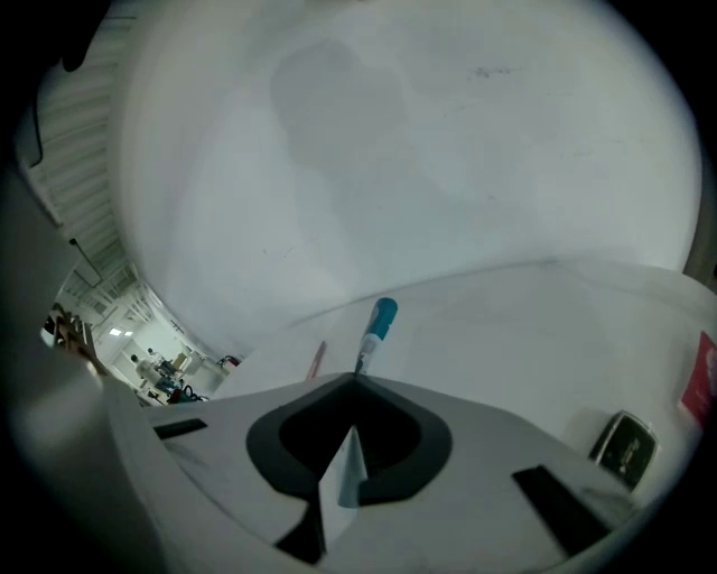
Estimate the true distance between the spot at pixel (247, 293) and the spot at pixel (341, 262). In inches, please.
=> It's about 15.8 inches.
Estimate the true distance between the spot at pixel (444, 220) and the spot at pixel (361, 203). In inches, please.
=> It's about 5.7 inches.
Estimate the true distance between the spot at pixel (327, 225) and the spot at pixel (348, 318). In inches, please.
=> It's about 7.9 inches.
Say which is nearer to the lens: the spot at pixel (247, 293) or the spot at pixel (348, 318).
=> That would be the spot at pixel (348, 318).
